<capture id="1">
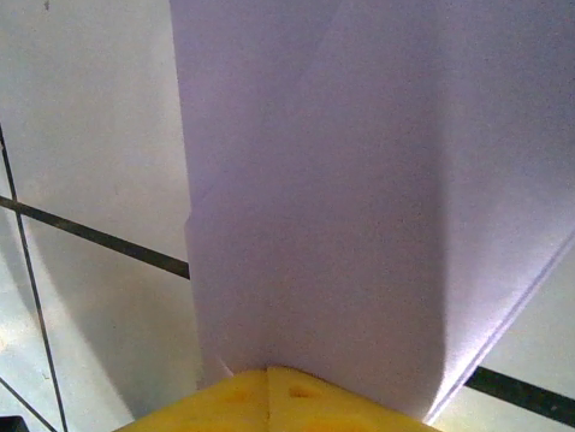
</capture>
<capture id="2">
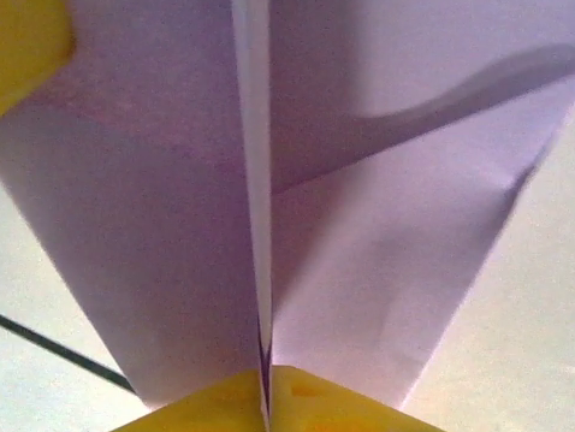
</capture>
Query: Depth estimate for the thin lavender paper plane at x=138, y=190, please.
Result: about 4.1 inches
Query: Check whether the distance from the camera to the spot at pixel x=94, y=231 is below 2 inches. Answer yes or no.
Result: no
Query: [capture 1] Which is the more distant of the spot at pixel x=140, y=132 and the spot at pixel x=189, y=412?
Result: the spot at pixel x=140, y=132
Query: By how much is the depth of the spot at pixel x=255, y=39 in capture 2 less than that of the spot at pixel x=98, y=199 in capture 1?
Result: 1.1 inches
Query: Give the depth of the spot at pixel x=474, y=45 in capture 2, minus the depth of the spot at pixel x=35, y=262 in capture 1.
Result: -3.0 inches
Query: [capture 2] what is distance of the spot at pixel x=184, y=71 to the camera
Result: about 3.7 inches
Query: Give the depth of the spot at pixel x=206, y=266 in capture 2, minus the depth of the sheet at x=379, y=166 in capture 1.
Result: 1.5 inches
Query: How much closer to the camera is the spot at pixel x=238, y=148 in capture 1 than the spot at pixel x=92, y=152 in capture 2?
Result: 0.9 inches
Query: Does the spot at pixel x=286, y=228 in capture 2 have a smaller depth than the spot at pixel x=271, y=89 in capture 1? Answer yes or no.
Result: no
